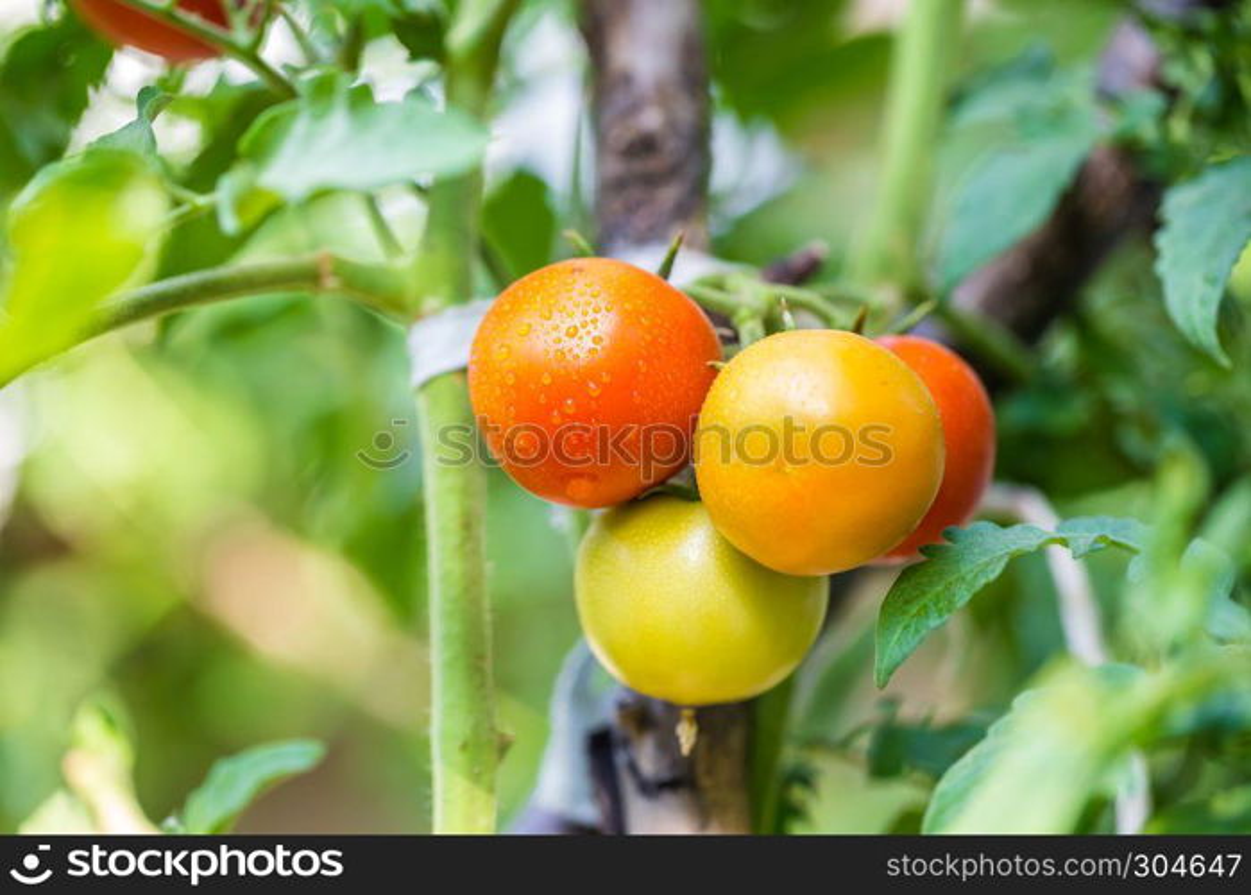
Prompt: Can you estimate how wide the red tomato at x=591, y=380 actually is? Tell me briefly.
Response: The red tomato at x=591, y=380: about 5 centimetres.

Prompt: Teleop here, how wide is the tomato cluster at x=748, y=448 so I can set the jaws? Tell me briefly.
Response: Roughly 10 centimetres.

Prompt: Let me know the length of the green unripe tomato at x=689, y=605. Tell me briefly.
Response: About 5 centimetres.

